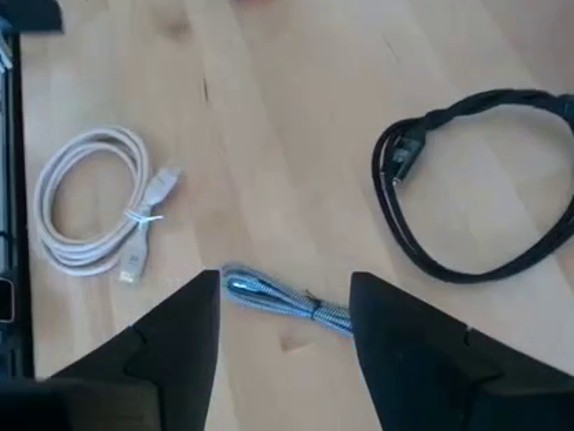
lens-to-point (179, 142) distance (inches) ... 16
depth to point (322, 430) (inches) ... 12
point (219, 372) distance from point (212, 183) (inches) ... 6
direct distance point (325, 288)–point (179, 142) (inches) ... 8
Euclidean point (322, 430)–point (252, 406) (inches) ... 2
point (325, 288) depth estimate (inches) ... 13
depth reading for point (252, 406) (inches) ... 12
